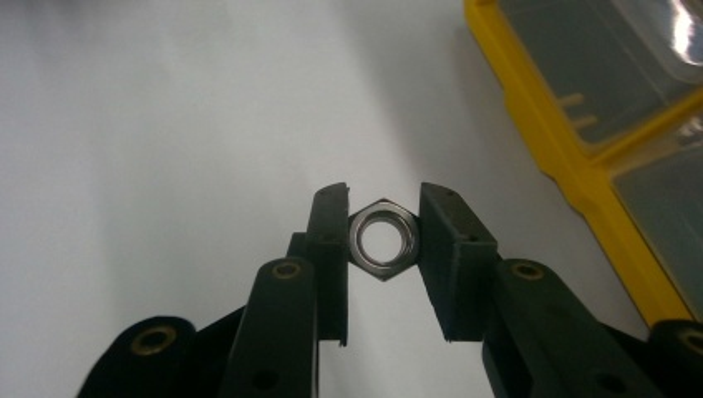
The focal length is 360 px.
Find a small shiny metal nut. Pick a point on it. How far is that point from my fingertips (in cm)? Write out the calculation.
Where the fingertips would meet: at (379, 219), depth: about 11.2 cm
Small shiny metal nut: at (383, 211), depth: about 8.7 cm
Ahead = object depth - fingertip depth = 8.7 - 11.2 = -2.5 cm
Right of the fingertips: about -0.1 cm
Down from the fingertips: about -0.3 cm
Straight-line distance = sqrt(ahead^2 + right^2 + down^2) = sqrt((-2.5)^2 + (-0.1)^2 + (-0.3)^2) = 2.5 cm
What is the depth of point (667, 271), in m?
0.174
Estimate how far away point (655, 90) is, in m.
0.147
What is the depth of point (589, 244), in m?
0.204
